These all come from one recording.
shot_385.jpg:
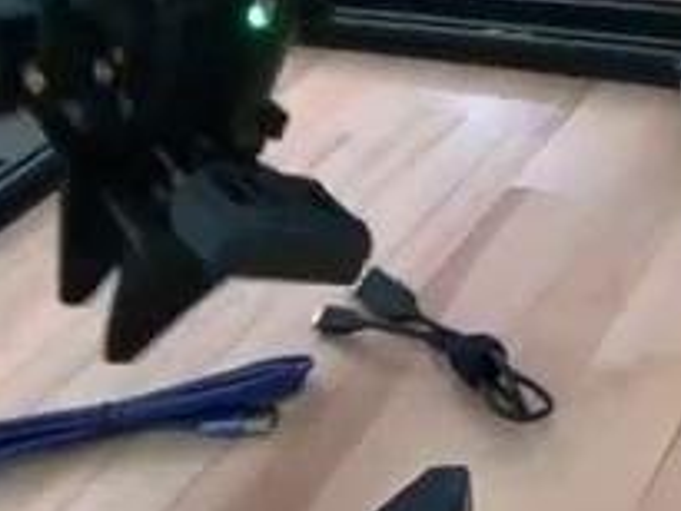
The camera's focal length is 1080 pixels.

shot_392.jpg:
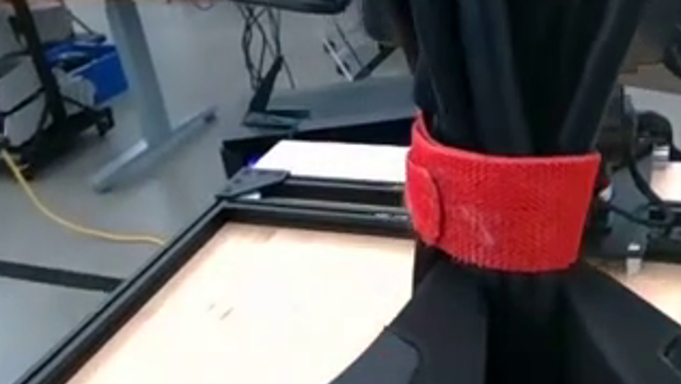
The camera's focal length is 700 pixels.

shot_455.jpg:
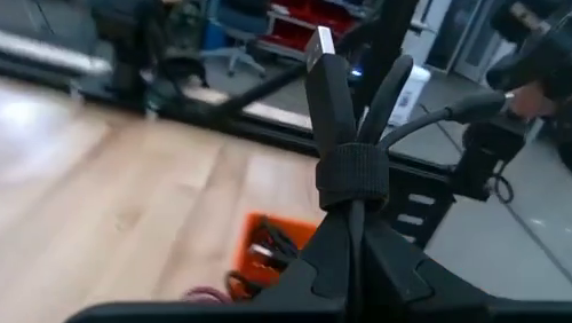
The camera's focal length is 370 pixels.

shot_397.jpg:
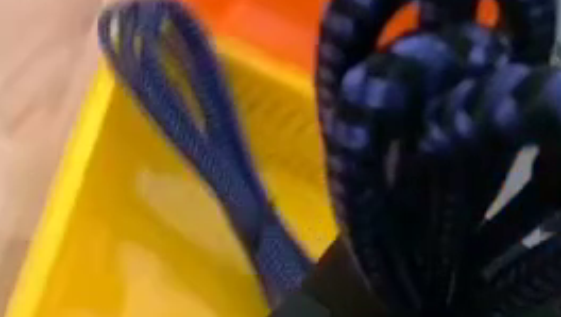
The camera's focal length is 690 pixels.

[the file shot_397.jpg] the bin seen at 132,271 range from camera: 26.4 centimetres.
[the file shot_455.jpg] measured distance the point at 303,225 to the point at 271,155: 28.1 centimetres.
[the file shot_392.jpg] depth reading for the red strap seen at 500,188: 8.5 centimetres.
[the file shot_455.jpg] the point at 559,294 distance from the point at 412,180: 172.6 centimetres.
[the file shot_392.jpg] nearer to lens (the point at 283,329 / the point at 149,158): The point at 283,329.
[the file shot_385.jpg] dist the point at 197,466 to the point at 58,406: 8.3 centimetres.
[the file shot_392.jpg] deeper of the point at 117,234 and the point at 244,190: The point at 117,234.
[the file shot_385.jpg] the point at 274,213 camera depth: 31.9 centimetres.
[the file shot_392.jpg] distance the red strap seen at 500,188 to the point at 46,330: 230.5 centimetres.
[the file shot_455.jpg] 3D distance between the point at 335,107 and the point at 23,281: 29.7 centimetres.
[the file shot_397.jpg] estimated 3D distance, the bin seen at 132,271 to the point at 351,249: 19.9 centimetres.
